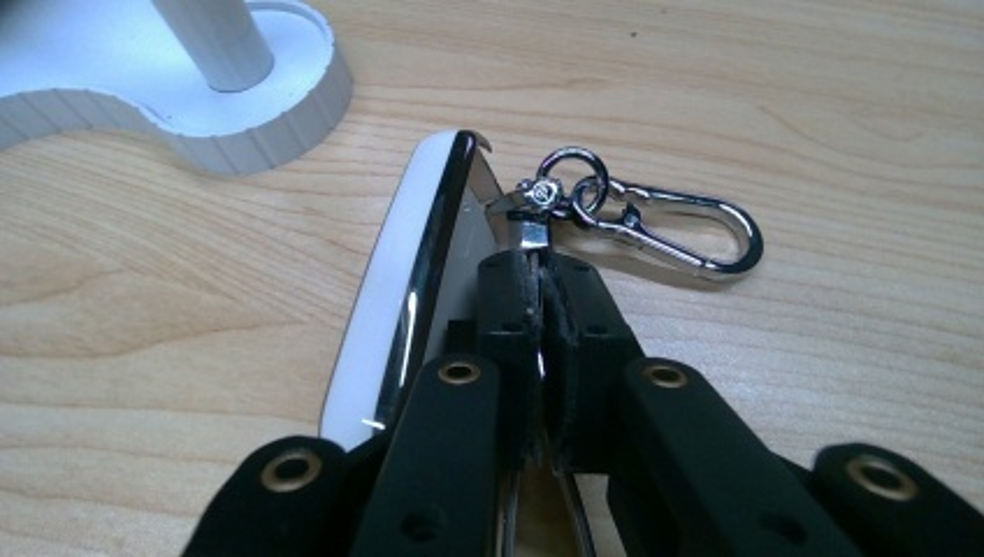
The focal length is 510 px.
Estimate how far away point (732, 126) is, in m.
0.139
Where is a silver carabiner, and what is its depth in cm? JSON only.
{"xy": [627, 228], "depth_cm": 12.3}
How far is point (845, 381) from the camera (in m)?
0.106
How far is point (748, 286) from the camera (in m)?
0.118
